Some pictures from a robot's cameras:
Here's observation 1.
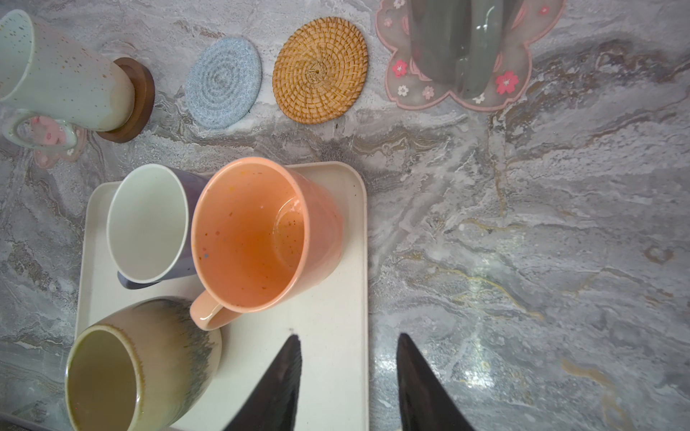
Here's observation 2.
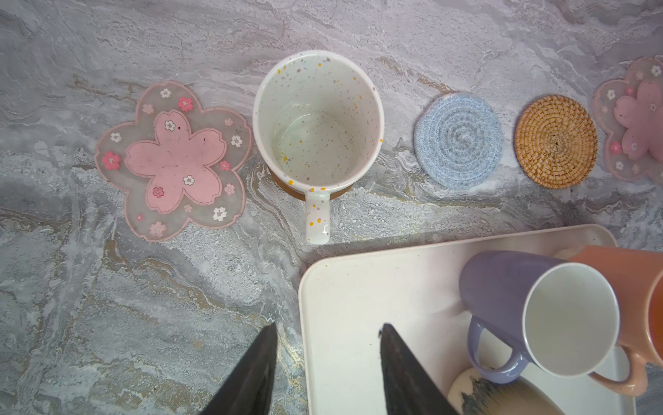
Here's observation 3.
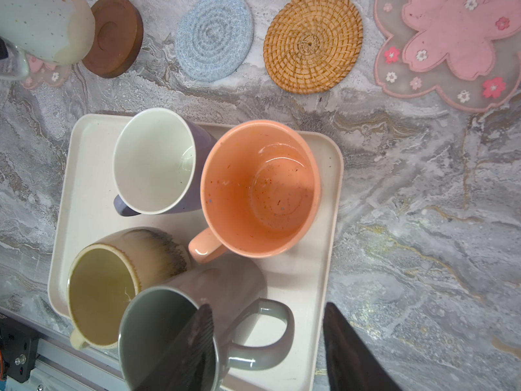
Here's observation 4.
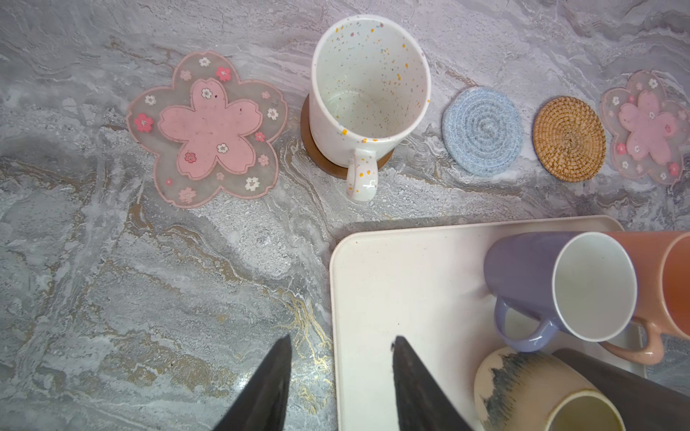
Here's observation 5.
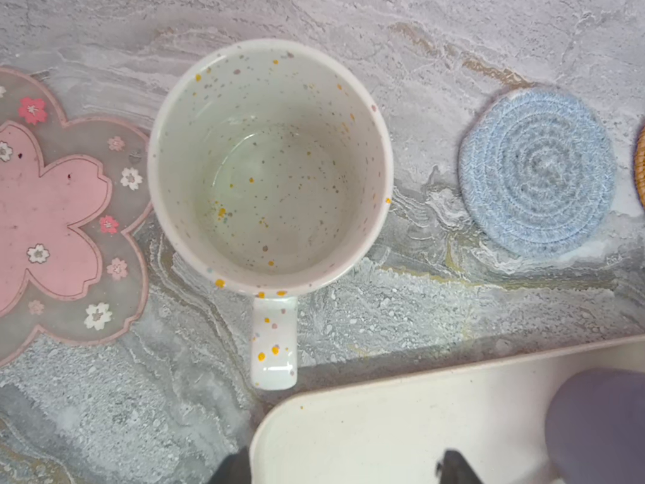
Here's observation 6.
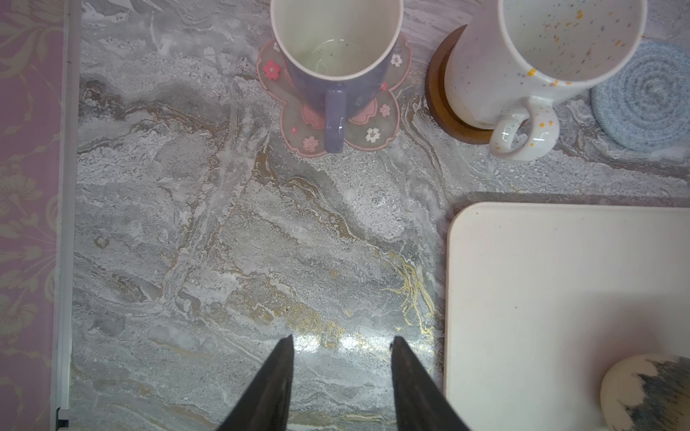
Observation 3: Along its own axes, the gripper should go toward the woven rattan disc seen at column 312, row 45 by 54 mm to the right and 112 mm up.
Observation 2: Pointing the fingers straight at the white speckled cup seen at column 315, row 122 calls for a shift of 11 mm to the left and 50 mm up.
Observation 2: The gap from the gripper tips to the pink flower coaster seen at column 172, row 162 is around 240 mm.
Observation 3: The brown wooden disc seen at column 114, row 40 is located 396 mm from the end effector's fingertips.
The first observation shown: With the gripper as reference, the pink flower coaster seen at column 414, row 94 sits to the right.
